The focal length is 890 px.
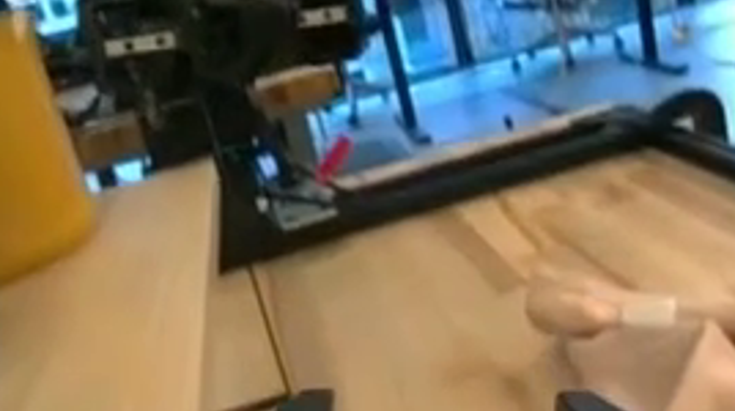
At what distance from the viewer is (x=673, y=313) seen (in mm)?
428

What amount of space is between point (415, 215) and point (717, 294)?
0.316 meters

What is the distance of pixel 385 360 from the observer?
52.7 centimetres

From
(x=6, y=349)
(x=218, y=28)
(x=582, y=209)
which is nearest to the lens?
(x=6, y=349)

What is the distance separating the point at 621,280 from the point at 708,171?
0.205 metres

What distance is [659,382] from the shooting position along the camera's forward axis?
38.3cm

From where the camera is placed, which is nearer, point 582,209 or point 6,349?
point 6,349

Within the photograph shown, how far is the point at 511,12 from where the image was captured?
492.8 centimetres

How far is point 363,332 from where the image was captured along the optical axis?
574mm

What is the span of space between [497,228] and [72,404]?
51.3 centimetres

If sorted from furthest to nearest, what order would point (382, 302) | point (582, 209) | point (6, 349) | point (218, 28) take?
1. point (582, 209)
2. point (382, 302)
3. point (218, 28)
4. point (6, 349)

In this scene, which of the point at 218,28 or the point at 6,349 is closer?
the point at 6,349

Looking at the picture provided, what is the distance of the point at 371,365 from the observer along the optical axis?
527mm

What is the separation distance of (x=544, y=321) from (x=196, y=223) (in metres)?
0.210

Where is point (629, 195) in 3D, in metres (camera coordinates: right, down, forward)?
(0.206, -0.007, 0.700)

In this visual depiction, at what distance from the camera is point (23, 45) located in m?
0.356

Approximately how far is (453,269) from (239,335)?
0.520 feet

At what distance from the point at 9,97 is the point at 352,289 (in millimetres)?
347

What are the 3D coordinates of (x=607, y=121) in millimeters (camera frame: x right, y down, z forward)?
(227, -77, 845)

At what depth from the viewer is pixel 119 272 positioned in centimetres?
31.8

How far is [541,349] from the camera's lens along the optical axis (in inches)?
19.44

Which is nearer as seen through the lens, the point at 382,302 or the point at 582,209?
the point at 382,302

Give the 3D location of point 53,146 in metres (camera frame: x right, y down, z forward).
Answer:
(-0.127, -0.023, 0.365)
